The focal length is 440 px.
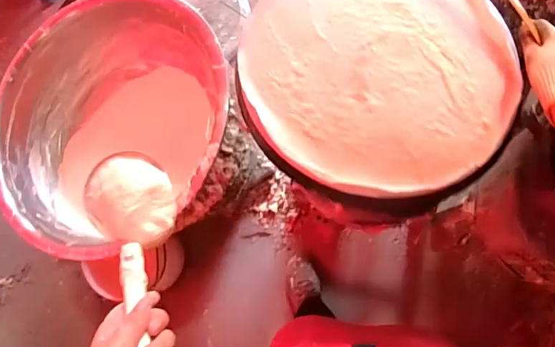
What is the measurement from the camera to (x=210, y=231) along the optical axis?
1.405 m

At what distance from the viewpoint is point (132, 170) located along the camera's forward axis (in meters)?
0.449

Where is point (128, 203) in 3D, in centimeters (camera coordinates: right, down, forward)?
(-15.3, 2.8, 43.5)

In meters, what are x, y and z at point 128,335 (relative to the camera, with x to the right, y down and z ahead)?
(-0.121, 0.125, 0.320)

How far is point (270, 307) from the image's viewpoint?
1352 mm

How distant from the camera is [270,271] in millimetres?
1363

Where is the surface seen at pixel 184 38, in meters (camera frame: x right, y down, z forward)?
(-0.181, -0.265, 0.817)

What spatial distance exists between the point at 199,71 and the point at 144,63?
165mm

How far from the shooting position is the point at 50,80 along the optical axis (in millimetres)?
935

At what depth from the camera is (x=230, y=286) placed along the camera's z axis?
1.378m

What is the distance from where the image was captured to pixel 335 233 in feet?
4.365

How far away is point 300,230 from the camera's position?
1.335 meters

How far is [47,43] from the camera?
2.663 ft
